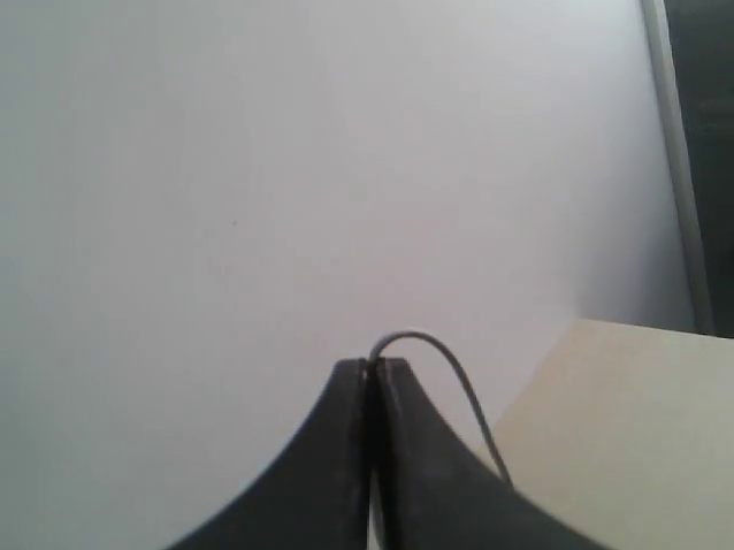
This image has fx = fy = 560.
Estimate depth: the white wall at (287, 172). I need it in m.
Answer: 0.640 m
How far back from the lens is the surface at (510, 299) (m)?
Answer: 0.971 m
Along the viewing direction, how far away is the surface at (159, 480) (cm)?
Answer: 56.7 cm
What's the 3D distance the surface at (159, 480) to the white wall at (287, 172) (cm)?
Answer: 34.4 cm
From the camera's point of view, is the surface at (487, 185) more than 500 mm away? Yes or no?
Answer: yes
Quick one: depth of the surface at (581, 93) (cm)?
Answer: 108.2 cm
